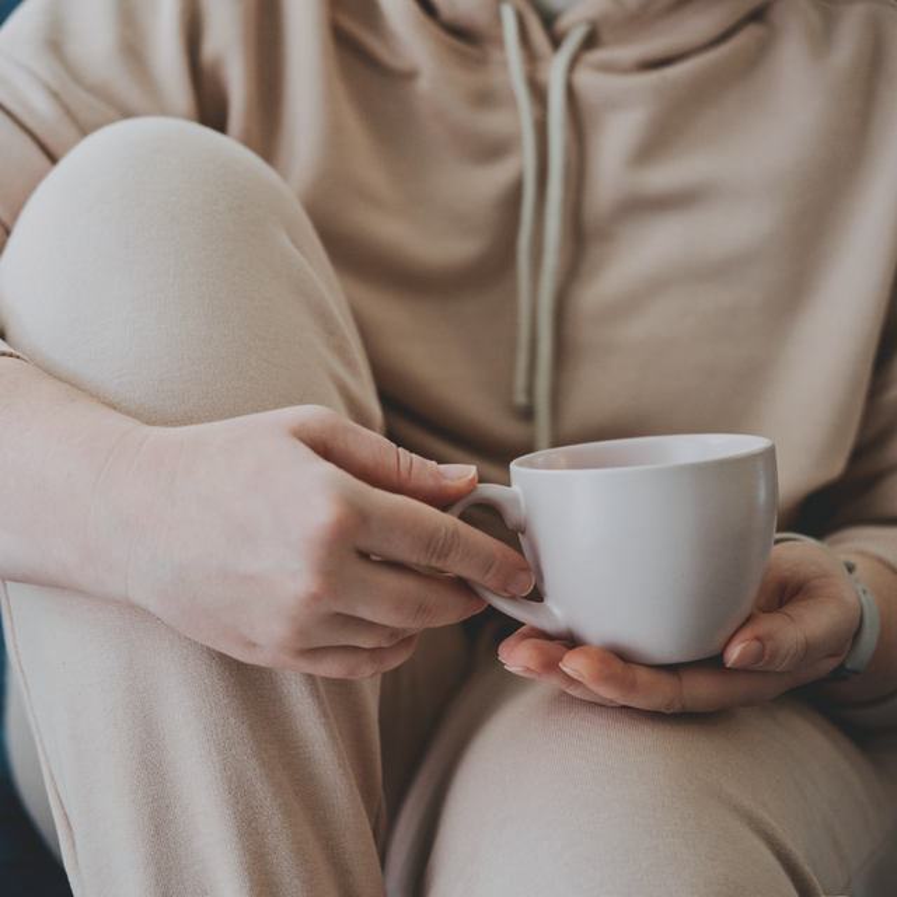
Input: Which object, the bracelet at pixel (865, 620) or the white ceramic mug at pixel (642, 540), has more distance to the camera?
[a] the white ceramic mug
[b] the bracelet
Output: b
Input: In the real world, how long is the white ceramic mug at pixel (642, 540)?
[a] 0.051 m
[b] 0.104 m
Output: b
Input: Distance, the white ceramic mug at pixel (642, 540) to the bracelet at pixel (865, 620)?
[a] 0.143 m
[b] 0.300 m
Output: a
